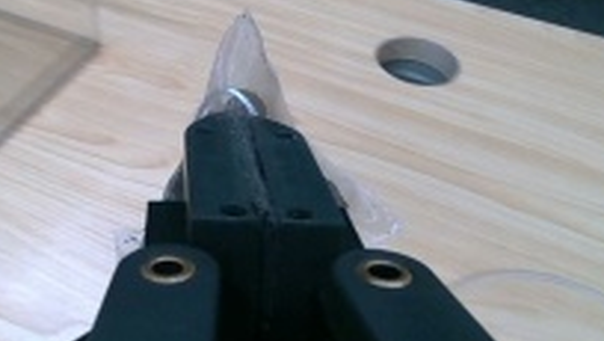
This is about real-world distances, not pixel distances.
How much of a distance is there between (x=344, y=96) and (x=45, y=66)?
6.62 inches

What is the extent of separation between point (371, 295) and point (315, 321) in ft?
0.050

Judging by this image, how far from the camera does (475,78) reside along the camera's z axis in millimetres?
404

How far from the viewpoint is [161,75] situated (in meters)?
0.368

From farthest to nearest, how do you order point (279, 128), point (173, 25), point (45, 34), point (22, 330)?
point (173, 25)
point (45, 34)
point (22, 330)
point (279, 128)

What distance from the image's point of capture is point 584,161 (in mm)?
364

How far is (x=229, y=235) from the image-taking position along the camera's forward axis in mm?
83

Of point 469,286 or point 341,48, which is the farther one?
point 341,48

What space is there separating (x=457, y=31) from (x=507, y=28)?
3.6cm

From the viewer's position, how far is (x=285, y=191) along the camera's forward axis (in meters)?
0.091

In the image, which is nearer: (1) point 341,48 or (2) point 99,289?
(2) point 99,289

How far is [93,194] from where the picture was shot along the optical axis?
0.299 meters

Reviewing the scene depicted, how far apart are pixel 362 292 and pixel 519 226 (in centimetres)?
26.9

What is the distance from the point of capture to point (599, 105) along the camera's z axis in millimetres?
401

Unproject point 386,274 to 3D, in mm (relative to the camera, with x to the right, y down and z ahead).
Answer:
(9, 12, 79)

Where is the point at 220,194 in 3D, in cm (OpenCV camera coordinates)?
(-1.1, 0.3, 8.9)

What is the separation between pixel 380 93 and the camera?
0.383 metres

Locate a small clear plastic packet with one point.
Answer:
(241, 66)
